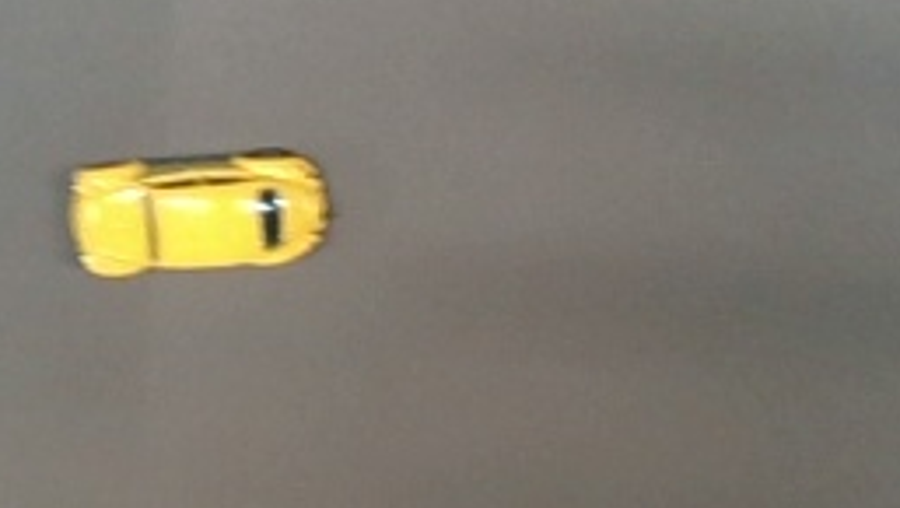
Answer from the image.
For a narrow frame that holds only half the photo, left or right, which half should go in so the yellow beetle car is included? left
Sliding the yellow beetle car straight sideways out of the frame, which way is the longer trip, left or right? right
